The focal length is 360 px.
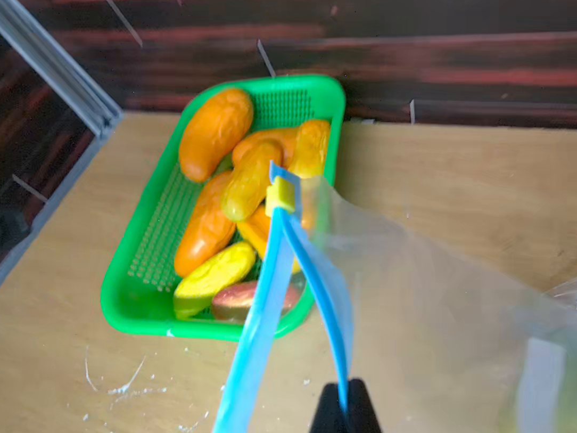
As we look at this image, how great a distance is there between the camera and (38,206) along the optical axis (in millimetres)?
791

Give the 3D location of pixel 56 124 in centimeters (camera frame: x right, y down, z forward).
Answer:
(-46.8, -18.0, 79.7)

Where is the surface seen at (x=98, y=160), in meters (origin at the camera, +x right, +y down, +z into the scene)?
(-0.370, -0.107, 0.765)

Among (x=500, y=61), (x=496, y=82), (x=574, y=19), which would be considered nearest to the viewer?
(x=574, y=19)

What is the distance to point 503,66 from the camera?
0.423 meters

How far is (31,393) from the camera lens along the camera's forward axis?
539mm

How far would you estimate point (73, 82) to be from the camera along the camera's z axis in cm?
78.5

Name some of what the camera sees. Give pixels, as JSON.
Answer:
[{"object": "zip-top bag", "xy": [454, 301]}]

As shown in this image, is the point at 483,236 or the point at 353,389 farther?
the point at 483,236

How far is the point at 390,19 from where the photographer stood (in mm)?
430

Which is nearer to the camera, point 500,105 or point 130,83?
point 500,105

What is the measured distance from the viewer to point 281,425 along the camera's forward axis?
1.341 ft

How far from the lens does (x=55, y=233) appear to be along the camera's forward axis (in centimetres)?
69.0

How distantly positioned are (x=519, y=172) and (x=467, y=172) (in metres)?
0.069

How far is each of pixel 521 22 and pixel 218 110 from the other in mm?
412

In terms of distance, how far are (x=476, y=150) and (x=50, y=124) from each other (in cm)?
81.4

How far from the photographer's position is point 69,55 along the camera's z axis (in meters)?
0.749

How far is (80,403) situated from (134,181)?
0.341 m
